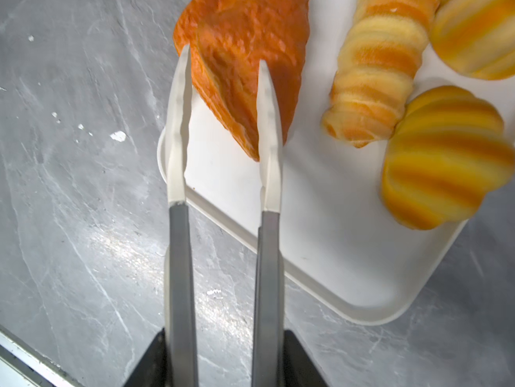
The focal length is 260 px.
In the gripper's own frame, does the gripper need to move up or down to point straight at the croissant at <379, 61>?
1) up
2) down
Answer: 1
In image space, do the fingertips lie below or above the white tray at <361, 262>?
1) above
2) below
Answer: 2
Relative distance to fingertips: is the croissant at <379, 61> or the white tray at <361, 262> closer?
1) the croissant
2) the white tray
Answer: 2
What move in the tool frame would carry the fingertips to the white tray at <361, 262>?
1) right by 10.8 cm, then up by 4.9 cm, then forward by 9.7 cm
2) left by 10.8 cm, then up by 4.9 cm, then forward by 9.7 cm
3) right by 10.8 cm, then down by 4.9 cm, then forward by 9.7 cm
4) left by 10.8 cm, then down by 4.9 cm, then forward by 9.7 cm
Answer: 3
